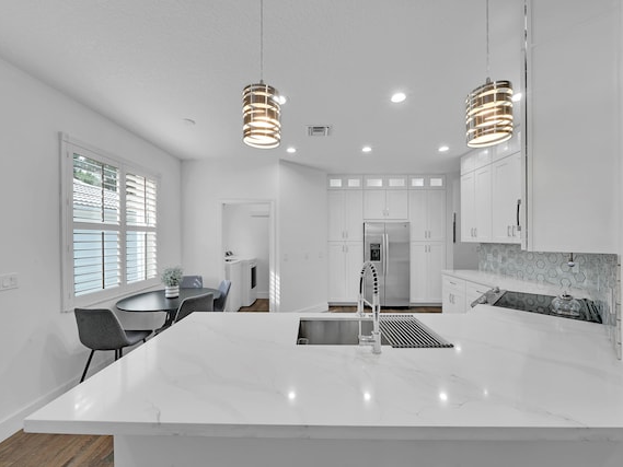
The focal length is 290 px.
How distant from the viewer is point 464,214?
424 cm

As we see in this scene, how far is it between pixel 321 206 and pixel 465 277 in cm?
259

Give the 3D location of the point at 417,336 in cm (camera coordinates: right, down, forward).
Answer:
(54, 53, 147)

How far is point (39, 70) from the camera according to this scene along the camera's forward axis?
216 centimetres

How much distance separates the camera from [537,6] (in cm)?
131

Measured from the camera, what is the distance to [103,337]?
7.57ft

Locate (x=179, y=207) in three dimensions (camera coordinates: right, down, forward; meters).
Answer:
(-2.10, -0.42, 4.55)

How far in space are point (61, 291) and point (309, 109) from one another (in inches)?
108

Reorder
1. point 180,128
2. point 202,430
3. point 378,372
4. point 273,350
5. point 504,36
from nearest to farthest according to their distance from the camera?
point 202,430, point 378,372, point 273,350, point 504,36, point 180,128

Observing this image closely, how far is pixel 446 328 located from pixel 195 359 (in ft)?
4.09

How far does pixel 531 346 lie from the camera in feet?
4.23

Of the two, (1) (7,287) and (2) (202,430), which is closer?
(2) (202,430)

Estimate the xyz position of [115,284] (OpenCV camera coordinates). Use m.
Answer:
(-2.12, 0.56, 3.09)

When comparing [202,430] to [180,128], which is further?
[180,128]

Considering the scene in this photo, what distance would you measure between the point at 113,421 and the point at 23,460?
1.87 meters

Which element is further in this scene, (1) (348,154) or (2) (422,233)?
(2) (422,233)

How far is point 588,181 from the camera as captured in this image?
118 cm

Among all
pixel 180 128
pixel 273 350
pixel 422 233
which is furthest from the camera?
pixel 422 233

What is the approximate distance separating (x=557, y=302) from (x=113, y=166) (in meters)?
4.16

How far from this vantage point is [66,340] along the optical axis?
8.15 ft

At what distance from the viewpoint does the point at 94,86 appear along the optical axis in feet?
7.80

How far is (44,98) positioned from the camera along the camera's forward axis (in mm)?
2331

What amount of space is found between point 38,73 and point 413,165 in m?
4.71
